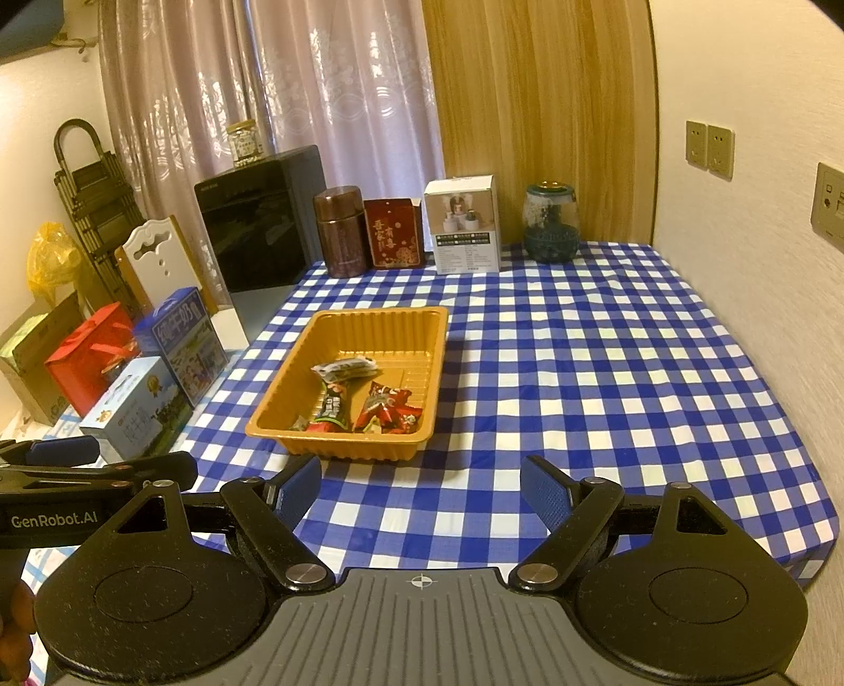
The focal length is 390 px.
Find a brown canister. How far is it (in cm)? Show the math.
Location: (341, 220)
Endpoints: (319, 236), (366, 228)
Size in pixels = sqrt((366 - 319)^2 + (236 - 228)^2) = 48 px
Physical size ≈ 10.5 cm
Distance = focal length * physical size / size in pixels = 390 * 10.5 / 48 = 85.3 cm
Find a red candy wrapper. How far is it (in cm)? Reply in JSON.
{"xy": [385, 413], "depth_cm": 46.7}
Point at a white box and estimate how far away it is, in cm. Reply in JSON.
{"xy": [461, 208], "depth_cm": 72.7}
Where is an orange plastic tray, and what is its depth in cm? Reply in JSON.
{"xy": [405, 339], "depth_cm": 61.0}
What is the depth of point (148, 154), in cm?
157.1
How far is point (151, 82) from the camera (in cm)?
129.5
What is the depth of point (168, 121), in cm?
143.7
